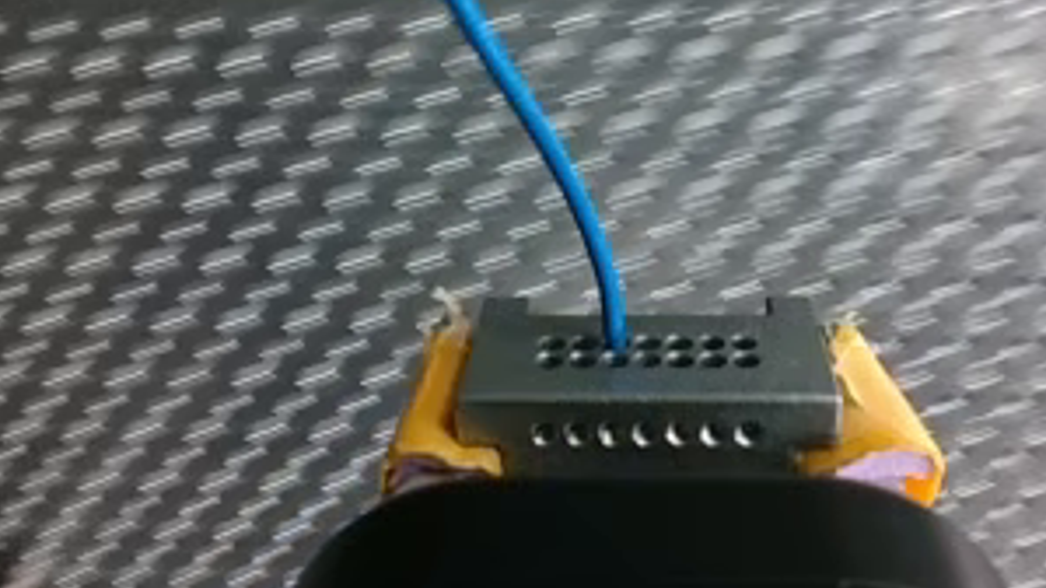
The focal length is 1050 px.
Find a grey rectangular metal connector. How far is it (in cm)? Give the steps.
Location: (715, 400)
Edge pixels: (463, 386), (834, 386)
Size in the image = 834 − 463 = 371 px
Real size ≈ 4.0 cm
Distance from the camera = focal length × real size / size in the image = 1050 × 4.0 / 371 = 11.3 cm
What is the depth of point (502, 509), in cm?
8.1
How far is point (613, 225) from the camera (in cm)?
29.7
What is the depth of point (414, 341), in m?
0.316
